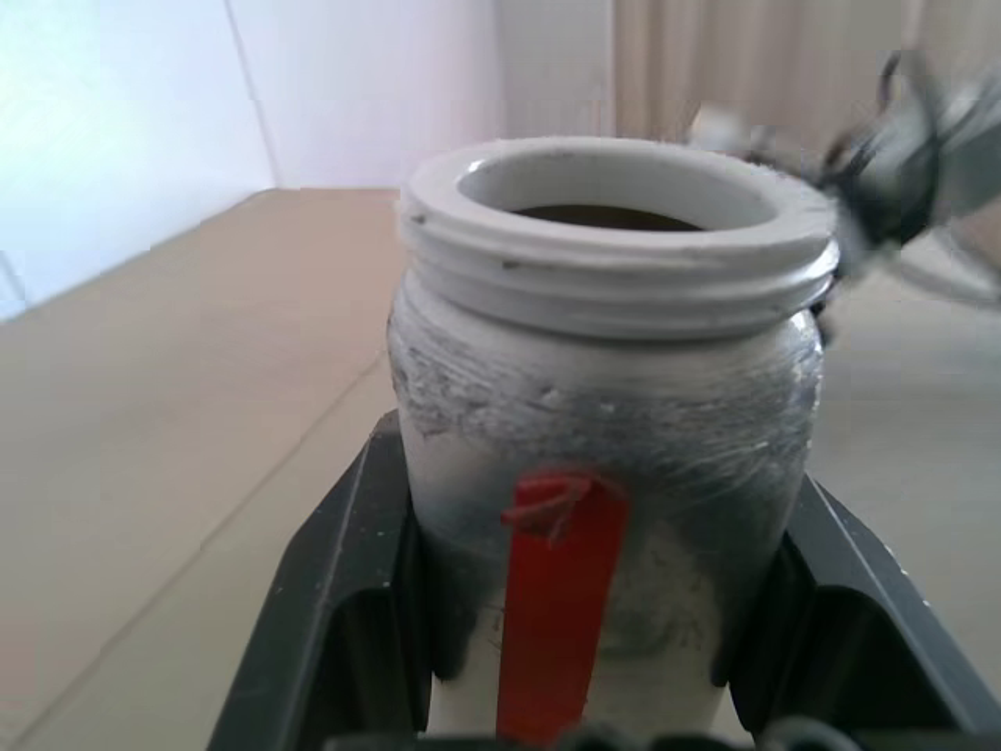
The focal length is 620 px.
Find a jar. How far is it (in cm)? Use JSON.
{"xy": [602, 329], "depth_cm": 5.2}
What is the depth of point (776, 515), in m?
0.061
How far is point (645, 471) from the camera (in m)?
0.055
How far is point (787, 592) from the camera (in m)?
0.063
